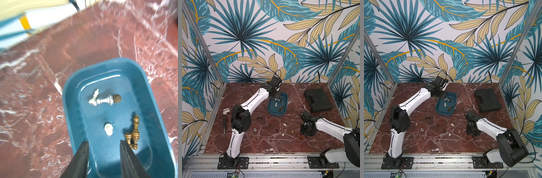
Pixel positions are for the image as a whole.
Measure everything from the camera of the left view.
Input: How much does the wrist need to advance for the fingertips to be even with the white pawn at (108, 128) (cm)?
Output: 10.2
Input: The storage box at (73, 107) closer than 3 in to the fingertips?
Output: no
